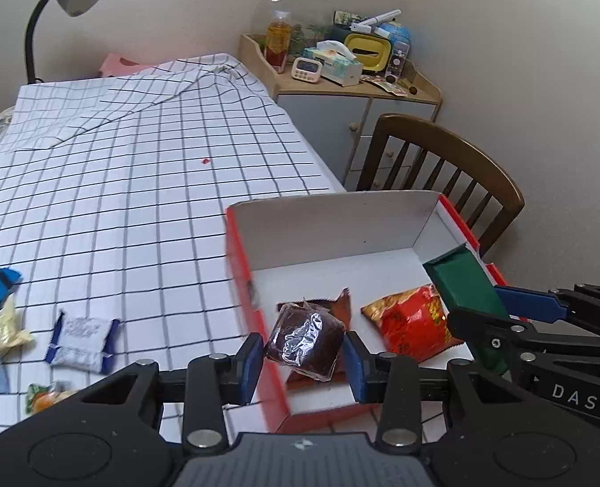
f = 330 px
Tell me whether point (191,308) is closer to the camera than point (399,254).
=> Yes
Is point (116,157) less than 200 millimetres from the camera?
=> No
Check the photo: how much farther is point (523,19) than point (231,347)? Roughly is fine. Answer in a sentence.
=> Point (523,19) sits 285 millimetres further back.
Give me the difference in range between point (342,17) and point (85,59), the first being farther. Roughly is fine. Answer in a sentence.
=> Point (342,17) is farther by 217 millimetres.
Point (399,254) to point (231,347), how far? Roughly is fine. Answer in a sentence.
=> They're about 273 millimetres apart.
